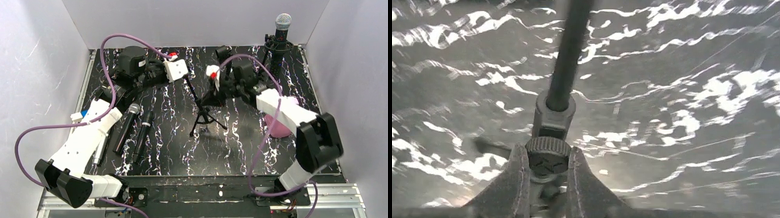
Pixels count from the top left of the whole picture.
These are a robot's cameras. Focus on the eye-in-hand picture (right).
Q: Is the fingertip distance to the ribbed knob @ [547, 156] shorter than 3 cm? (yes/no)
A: Yes
